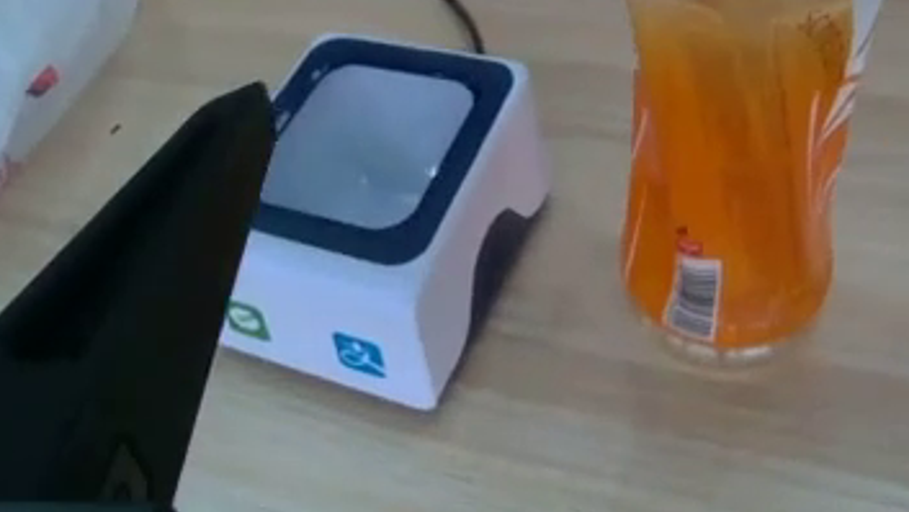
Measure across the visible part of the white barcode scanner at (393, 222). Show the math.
True size ≈ 12.4 cm
Edge pixels: (357, 390), (431, 51)
Apparent size = sqrt((431 - 357)^2 + (390 - 51)^2) = 347 px
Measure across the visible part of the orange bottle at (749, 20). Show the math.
True size ≈ 5.6 cm
Edge pixels: (632, 20), (874, 20)
Apparent size = 874 - 632 = 242 px
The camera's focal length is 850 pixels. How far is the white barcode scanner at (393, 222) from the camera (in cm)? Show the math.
Distance = focal length * true size / apparent size = 850 * 12.4 / 347 = 30.4 cm
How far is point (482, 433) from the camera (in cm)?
28.0
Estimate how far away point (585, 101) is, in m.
0.397
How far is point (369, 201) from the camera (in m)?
0.277
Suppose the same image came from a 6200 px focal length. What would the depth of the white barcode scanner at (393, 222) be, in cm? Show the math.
Distance = focal length * true size / apparent size = 6200 * 12.4 / 347 = 221.6 cm
